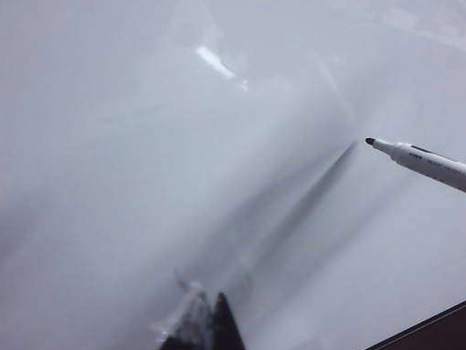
Relative to the jaws, the side-to-side position of the pen is 120 mm right.
Moving straight along its axis, the tool tip reaches the level of the pen after 130 mm.
